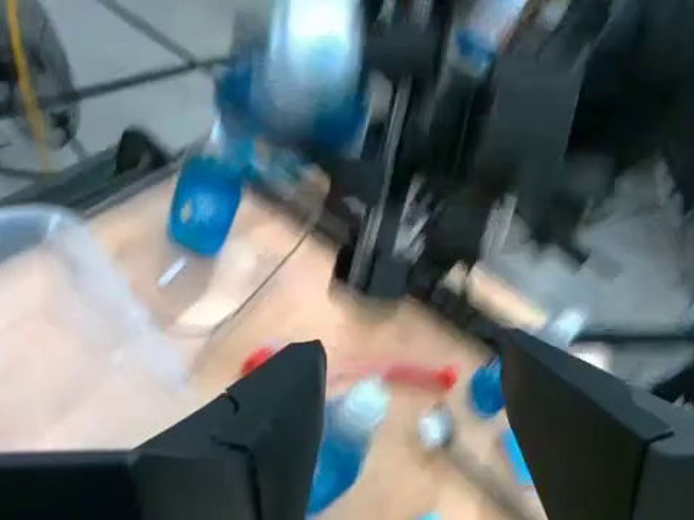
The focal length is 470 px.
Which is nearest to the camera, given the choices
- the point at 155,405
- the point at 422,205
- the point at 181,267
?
the point at 422,205

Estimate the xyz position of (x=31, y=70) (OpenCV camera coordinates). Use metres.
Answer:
(-0.877, -0.529, 1.325)

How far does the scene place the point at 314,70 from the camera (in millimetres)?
196

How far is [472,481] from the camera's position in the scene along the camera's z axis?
506mm

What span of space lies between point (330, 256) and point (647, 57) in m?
0.50

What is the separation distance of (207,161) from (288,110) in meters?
0.32

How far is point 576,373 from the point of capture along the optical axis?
0.08 m

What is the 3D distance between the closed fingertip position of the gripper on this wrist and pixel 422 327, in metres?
0.55

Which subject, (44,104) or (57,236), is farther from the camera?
(44,104)

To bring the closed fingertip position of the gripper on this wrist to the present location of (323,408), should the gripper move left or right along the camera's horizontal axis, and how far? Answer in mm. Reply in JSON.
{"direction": "left", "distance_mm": 19}

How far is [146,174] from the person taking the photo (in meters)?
0.61

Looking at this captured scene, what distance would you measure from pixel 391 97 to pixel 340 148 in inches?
1.41

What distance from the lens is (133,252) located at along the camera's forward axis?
1.732 ft

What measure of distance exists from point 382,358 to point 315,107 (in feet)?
1.39

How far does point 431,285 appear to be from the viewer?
68.1 centimetres

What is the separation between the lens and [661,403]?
0.07 meters

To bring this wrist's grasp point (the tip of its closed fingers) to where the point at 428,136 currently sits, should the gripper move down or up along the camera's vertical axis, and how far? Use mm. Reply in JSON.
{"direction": "up", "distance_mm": 77}

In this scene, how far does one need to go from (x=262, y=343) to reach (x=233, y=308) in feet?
0.17

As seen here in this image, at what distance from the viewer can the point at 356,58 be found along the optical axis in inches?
7.95

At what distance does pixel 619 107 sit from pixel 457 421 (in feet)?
1.42

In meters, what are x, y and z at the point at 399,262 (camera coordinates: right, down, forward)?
(0.025, 0.001, 0.217)

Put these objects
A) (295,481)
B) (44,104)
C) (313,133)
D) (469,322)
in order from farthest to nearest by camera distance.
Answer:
(44,104)
(469,322)
(313,133)
(295,481)

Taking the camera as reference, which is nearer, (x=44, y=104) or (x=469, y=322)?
(x=469, y=322)

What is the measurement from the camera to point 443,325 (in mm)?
668

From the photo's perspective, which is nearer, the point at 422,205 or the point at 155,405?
the point at 422,205

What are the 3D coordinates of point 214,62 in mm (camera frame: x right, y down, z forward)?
(-781, -1168, 2798)

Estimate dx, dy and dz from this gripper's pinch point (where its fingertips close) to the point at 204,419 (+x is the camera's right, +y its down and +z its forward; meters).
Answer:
(-0.034, 0.002, -0.042)
